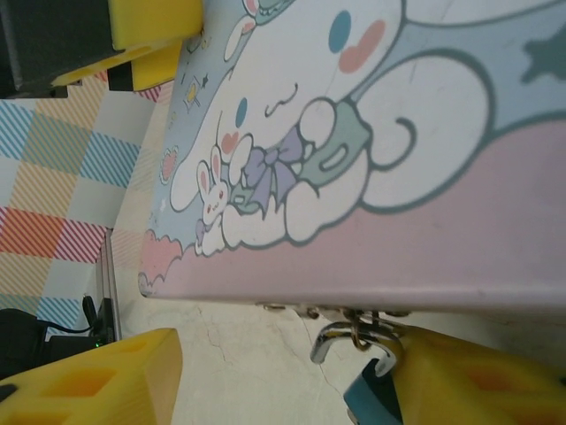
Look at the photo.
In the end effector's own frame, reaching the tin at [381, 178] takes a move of 0 inches right, 2 inches up and 1 inch back.
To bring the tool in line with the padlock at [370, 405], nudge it right.
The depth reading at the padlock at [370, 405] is 3 inches.
